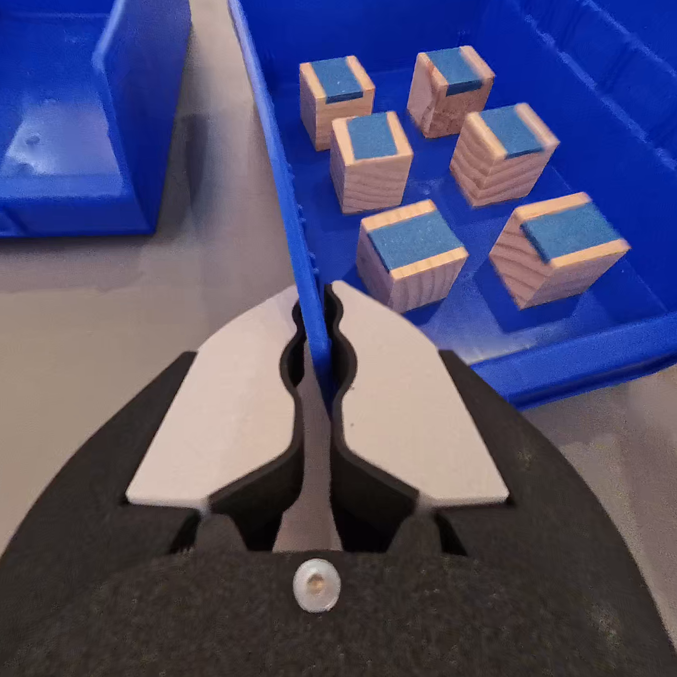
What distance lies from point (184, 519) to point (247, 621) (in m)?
0.020

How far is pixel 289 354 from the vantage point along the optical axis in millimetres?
95

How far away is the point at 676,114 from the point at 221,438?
25.5 centimetres

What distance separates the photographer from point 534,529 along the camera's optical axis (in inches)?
2.44

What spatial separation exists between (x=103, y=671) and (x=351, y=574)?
2.9 cm

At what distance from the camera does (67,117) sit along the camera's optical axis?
0.265 m

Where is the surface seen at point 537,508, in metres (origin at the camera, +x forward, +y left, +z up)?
(0.065, -0.031, -0.027)

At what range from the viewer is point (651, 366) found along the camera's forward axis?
169 mm

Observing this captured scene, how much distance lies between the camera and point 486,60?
0.291 meters

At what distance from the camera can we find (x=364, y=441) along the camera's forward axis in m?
0.074

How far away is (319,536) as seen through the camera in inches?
6.51

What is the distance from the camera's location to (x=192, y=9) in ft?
1.135

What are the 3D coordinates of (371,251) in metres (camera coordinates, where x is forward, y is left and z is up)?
(0.189, -0.015, 0.043)

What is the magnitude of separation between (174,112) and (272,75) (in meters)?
0.078

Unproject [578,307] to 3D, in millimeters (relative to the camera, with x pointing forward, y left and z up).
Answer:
(215, -129, 18)

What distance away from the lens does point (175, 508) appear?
0.205 ft

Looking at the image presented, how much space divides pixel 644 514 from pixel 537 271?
0.382 feet

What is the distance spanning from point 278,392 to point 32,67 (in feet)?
1.263
